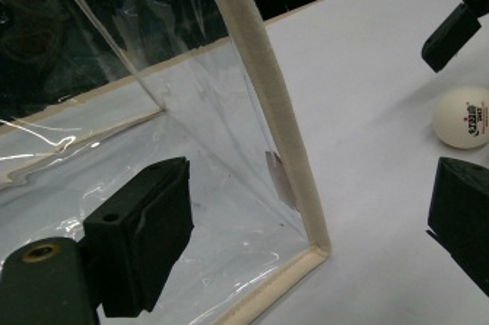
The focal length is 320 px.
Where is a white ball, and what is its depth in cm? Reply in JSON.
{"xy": [467, 117], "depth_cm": 19.0}
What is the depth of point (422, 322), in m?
0.14
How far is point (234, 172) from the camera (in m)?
0.23
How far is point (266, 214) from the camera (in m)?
0.20
